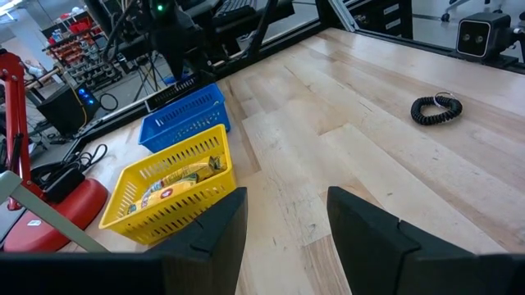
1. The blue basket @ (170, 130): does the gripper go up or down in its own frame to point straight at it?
down
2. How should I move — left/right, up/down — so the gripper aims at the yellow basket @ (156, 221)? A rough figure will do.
left: 128 mm / down: 115 mm
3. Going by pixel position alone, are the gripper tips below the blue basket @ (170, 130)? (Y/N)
Y
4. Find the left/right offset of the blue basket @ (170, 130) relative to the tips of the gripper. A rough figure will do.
left: 159 mm
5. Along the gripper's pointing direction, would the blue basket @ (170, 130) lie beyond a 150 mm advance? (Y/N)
Y
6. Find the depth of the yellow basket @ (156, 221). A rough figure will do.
287 mm
